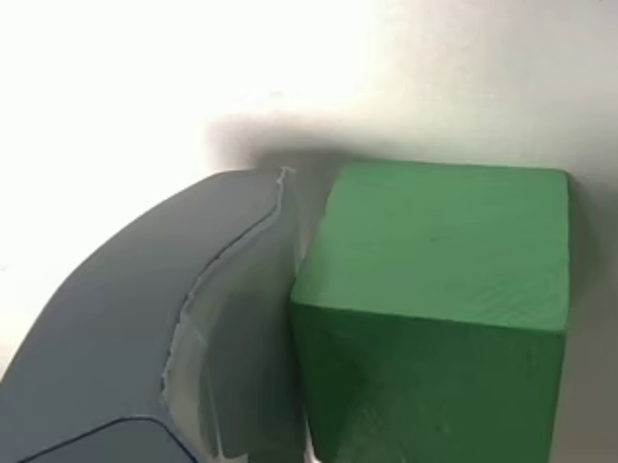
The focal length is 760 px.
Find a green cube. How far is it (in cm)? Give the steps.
Location: (436, 316)
Edge pixels: (292, 314), (566, 329)
Apparent span = √((566 − 292)² + (329 − 314)²) = 274 px
Real span ≈ 3.8 cm
Distance from the camera = focal length × real span ÷ apparent span = 760 × 3.8 ÷ 274 = 10.5 cm
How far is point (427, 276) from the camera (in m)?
0.111
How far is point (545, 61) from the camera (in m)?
0.119
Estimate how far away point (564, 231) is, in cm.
11.5
